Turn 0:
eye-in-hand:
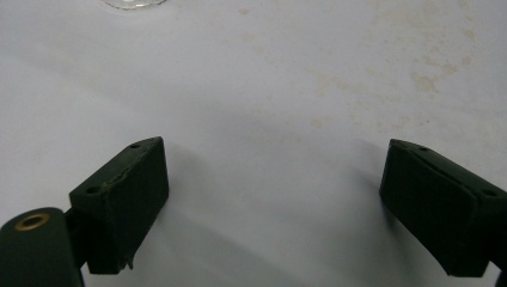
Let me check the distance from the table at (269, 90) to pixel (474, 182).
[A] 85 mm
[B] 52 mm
A
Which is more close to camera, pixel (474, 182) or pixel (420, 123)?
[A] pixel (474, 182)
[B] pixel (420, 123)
A
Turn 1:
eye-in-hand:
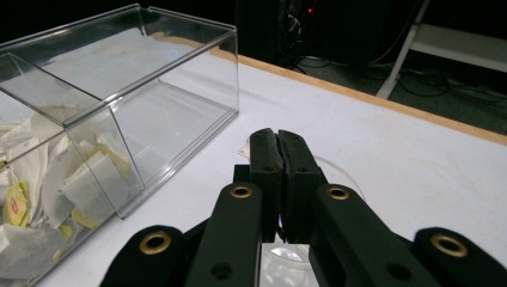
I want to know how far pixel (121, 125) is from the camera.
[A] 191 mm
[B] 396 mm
A
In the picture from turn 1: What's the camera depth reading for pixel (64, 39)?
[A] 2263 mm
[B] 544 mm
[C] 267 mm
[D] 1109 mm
C
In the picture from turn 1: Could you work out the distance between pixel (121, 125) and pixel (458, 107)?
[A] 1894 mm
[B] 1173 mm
A
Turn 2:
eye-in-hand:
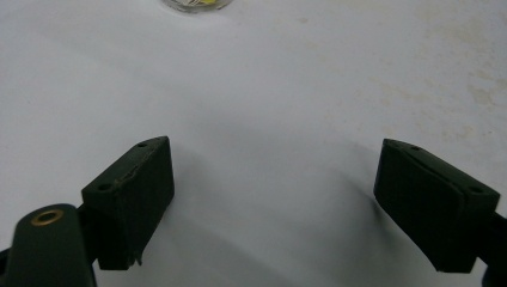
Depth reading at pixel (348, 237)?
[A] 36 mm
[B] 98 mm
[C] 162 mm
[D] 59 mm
B
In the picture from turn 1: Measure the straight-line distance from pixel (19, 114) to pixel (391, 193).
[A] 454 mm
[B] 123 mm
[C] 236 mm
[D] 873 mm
A
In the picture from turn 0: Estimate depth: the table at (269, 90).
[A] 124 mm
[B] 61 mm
A
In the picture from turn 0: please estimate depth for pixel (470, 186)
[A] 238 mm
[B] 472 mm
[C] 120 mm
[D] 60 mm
D
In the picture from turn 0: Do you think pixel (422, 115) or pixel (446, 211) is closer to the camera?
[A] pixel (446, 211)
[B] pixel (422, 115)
A
